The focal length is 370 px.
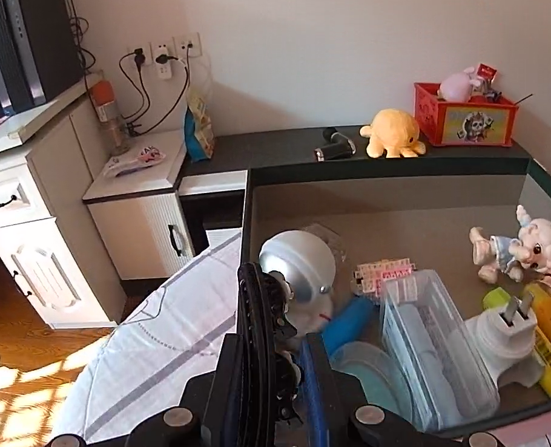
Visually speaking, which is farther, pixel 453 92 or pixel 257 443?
pixel 453 92

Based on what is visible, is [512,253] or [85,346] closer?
[512,253]

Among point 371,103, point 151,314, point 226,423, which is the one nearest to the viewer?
point 226,423

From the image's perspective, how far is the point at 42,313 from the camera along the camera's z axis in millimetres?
1102

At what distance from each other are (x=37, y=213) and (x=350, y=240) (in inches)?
34.74

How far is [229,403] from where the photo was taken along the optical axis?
0.269ft

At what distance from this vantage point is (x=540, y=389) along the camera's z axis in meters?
0.174

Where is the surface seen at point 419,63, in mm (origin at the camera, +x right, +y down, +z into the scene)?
(515, -580, 1179)

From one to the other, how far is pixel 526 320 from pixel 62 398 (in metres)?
1.224

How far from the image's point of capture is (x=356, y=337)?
21.1cm

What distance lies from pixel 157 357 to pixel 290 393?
0.153m

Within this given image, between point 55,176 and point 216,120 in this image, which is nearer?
point 55,176

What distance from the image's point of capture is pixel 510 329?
15.9 centimetres

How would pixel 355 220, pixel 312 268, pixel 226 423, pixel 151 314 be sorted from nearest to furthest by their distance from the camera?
pixel 226 423
pixel 312 268
pixel 151 314
pixel 355 220

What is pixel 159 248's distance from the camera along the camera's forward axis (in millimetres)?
1140

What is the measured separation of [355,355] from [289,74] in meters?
1.169

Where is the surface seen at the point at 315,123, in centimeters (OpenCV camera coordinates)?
(14.6, -36.5, 131.5)

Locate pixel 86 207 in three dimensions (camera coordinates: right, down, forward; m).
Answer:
(-0.576, -0.056, 1.040)

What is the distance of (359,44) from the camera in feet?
3.755

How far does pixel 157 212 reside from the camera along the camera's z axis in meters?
1.054

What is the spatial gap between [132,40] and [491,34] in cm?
129.0

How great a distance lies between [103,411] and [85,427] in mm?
18

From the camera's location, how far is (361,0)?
1.055m
